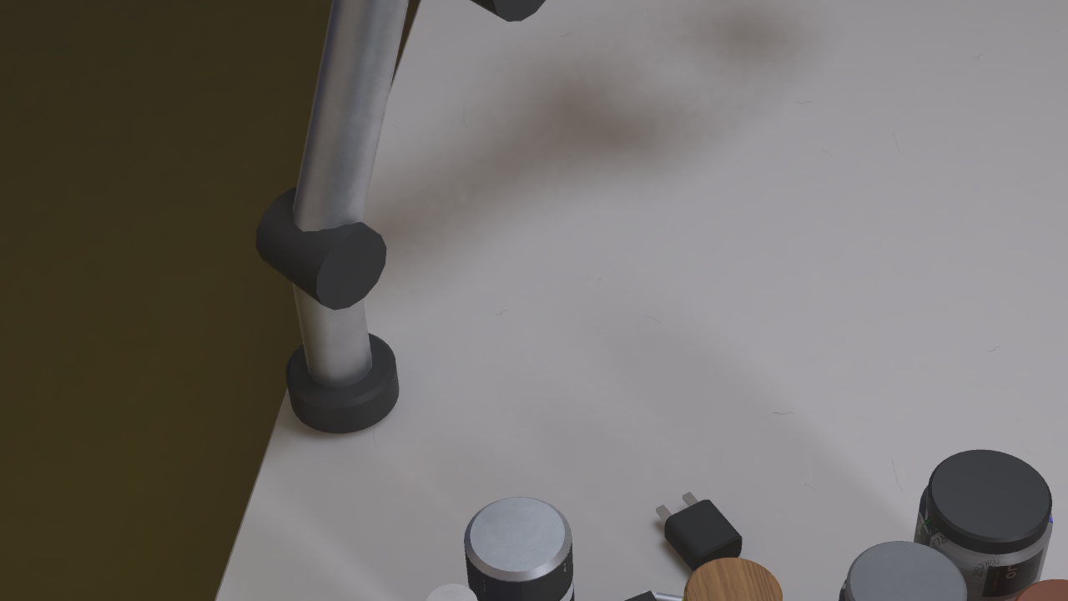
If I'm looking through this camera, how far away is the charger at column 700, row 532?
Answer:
120.5 cm.
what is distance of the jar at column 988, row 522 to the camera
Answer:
104.3 cm.
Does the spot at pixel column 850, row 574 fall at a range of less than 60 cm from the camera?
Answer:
No.
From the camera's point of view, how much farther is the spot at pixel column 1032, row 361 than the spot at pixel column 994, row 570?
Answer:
29.6 cm.
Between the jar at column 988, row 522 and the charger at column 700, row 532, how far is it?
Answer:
22.5 cm.
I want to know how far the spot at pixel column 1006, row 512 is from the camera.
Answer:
104.7 cm.
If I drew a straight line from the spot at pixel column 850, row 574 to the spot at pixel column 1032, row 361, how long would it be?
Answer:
38.7 cm.
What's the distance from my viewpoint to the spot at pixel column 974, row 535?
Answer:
103.7 cm.
